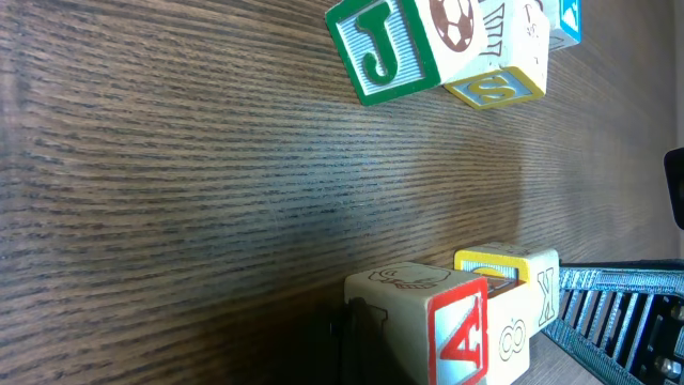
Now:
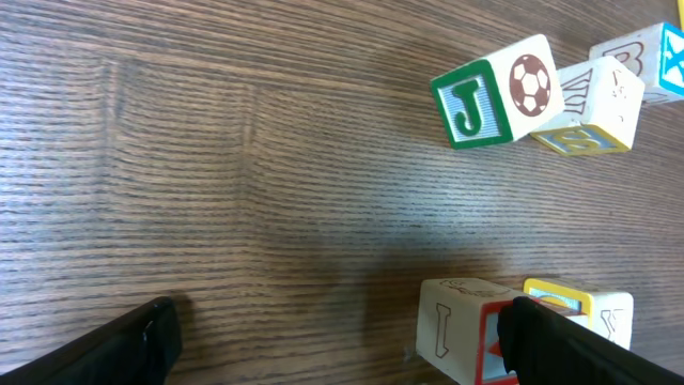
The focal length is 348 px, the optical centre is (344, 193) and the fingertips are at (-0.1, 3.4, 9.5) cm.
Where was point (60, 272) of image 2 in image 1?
out of view
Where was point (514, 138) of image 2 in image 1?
[442, 80]
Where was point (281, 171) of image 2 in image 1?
[98, 153]
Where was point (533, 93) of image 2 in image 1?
[456, 21]
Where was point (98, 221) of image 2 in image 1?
out of view
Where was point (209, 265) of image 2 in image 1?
out of view
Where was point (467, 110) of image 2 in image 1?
[377, 50]
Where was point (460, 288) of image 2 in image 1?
[394, 280]
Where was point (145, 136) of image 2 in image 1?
out of view
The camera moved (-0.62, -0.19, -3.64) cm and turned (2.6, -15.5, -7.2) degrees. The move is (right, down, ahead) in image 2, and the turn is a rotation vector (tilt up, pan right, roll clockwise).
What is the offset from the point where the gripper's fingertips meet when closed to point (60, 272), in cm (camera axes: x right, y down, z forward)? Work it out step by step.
In image 1: out of view, so can't triangulate
Depth ≈ 8.7 cm
Right of the camera = (x - centre x) * depth / focal length = (60 - 344) * 8.7 / 348 = -7.1 cm
Down from the camera = (y - centre y) * depth / focal length = (272 - 193) * 8.7 / 348 = 2.0 cm
From the fingertips = (right, down, depth) - fingertips = (-7.1, 2.0, 8.7) - (-0.1, 3.4, 9.5) = (-7.0, -1.4, -0.8) cm
Would the fingertips close on that exact spot? no
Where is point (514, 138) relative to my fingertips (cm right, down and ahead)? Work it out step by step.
In image 1: (442, 80)
Lens distortion: small
Without the rotation = (442, 80) rotated by (-2.6, 15.5, 7.2) degrees = (567, 105)
Disparity in x = 567 - 514 = 53 px
Pixels from centre = 567 - 344 = 223 px
Depth = (focal length * move right - pixels from centre * move ahead) / disparity = (348 * (-0.62) - 223 * (-3.64)) / 53 = (-215.76 - (-811.72)) / 53 = 595.96 / 53 = 11.2 cm
Right of the camera = (x - centre x) * depth / focal length = (514 - 344) * 11.2 / 348 = 5.5 cm
Down from the camera = (y - centre y) * depth / focal length = (138 - 193) * 11.2 / 348 = -1.8 cm
From the fingertips = (right, down, depth) - fingertips = (5.5, -1.8, 11.2) - (-0.1, 3.4, 9.5) = (5.6, -5.2, 1.7) cm
Would the fingertips close on that exact spot? no
